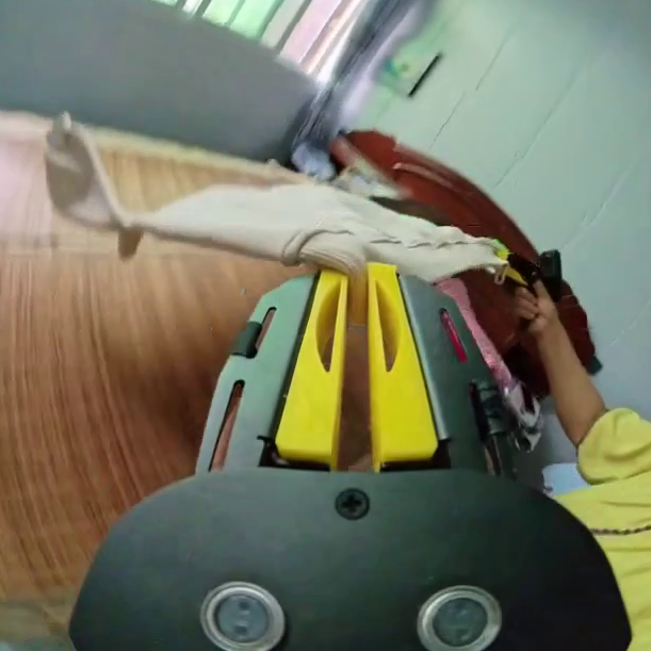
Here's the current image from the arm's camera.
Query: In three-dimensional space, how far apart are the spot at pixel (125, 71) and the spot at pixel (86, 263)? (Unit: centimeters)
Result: Roughly 153 cm.
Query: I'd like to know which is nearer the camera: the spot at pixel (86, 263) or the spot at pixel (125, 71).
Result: It's the spot at pixel (86, 263).
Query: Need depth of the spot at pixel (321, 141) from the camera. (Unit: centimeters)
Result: It's roughly 227 cm from the lens.
